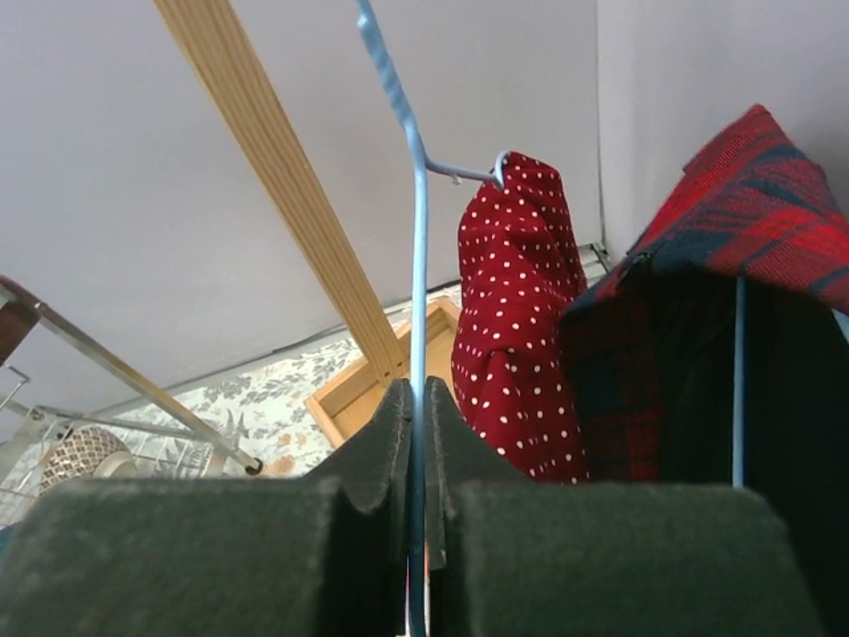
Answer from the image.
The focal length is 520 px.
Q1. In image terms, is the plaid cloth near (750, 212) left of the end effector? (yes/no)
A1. No

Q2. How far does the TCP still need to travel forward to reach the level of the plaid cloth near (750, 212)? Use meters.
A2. 0.046

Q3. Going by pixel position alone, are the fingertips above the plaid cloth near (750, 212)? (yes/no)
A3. No

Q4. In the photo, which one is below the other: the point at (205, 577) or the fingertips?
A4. The point at (205, 577)

